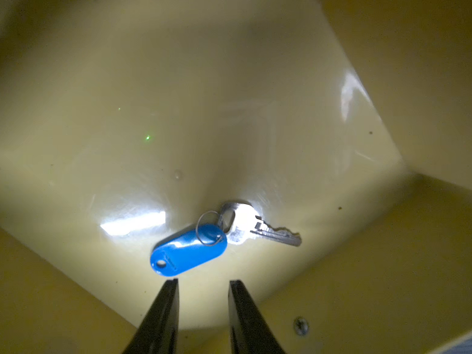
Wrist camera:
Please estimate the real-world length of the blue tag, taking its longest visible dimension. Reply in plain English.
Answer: Physically, the blue tag is about 0.047 meters in length.
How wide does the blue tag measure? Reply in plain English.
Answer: A gripper closing on the blue tag needs an opening of about 0.021 meters.
